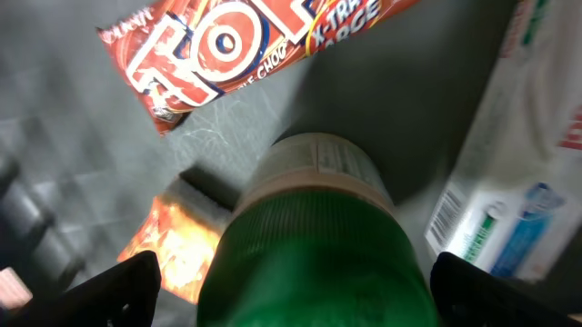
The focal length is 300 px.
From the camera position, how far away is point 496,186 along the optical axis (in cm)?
12.4

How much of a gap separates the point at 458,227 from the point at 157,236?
5.55 inches

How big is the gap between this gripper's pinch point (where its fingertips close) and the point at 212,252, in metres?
0.060

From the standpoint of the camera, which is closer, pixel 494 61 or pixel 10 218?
pixel 494 61

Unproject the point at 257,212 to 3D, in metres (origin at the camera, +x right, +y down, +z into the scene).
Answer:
(-0.010, 0.014, 0.086)

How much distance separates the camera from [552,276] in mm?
154

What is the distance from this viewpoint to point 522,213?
12.6cm

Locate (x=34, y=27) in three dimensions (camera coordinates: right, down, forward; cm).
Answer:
(-11.9, -6.2, 13.4)

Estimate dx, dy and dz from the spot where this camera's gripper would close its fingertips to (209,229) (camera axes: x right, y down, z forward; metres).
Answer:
(-0.039, -0.003, 0.043)

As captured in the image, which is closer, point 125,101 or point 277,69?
point 277,69

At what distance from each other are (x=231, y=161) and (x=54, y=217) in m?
0.120

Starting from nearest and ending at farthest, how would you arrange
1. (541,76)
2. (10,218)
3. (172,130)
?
(541,76), (172,130), (10,218)

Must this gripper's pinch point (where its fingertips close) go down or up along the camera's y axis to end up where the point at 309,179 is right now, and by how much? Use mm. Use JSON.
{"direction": "up", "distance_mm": 29}

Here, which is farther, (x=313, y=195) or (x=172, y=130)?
(x=172, y=130)

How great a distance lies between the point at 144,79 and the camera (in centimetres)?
12.1

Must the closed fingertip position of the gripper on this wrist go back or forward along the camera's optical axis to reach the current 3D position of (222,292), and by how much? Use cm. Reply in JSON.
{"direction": "back", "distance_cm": 2.4}

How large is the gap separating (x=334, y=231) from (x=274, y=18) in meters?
0.077

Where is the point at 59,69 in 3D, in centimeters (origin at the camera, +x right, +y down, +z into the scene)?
(-11.3, -4.6, 14.1)

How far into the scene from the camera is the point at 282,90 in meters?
0.137

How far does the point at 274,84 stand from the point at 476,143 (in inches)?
3.75

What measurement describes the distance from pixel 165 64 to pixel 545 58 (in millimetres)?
140

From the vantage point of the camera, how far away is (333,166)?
103 mm

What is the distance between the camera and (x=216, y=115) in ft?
0.472

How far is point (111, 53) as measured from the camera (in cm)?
12.0

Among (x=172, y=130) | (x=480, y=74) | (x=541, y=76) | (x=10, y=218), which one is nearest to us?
(x=541, y=76)

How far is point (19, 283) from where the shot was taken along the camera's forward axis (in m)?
0.177

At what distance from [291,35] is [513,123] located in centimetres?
9.2
